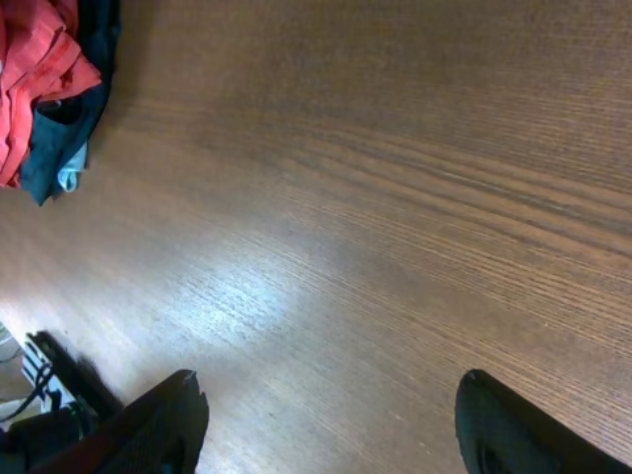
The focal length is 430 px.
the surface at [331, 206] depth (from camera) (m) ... 0.303
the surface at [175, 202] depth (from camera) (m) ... 0.419
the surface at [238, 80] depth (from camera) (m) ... 0.362
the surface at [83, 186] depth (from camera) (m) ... 0.540
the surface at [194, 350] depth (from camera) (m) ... 0.402
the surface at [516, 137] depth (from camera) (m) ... 0.226
